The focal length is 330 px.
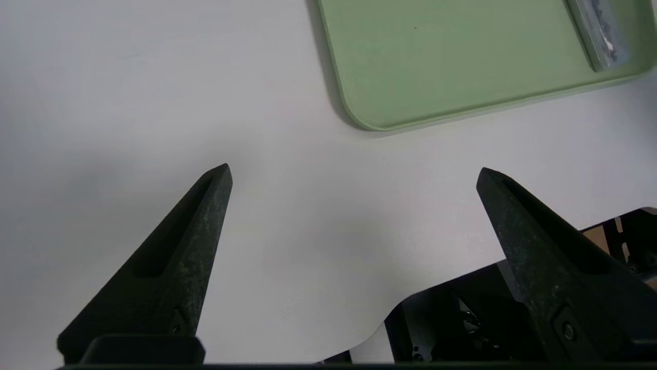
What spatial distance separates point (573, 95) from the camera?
0.343 meters

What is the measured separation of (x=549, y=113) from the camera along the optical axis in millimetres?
333

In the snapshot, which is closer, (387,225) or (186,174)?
(186,174)

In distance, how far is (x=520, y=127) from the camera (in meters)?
0.323

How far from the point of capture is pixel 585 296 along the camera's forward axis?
72mm

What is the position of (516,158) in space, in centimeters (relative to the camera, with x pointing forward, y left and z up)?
(32.1, -18.4, 2.8)

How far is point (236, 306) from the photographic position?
24.7cm

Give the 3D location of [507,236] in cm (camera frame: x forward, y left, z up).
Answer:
(10.6, -5.8, -1.6)

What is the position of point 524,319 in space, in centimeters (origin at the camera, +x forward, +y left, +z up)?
(36.7, -22.1, -14.9)

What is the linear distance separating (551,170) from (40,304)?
0.440m

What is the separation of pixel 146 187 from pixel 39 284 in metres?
0.089

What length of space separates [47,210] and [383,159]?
24.5cm

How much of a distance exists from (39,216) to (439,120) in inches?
11.99

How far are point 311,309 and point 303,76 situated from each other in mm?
186

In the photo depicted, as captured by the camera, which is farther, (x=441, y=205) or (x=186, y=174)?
(x=441, y=205)

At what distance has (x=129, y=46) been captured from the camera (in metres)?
0.234

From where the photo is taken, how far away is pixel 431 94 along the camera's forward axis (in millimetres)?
295

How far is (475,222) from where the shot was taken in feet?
1.001

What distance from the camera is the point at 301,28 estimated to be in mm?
268

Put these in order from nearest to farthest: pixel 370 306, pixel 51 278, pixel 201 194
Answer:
pixel 201 194
pixel 51 278
pixel 370 306

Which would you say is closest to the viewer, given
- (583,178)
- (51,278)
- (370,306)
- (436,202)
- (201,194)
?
(201,194)

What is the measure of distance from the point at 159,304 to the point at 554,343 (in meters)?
0.096
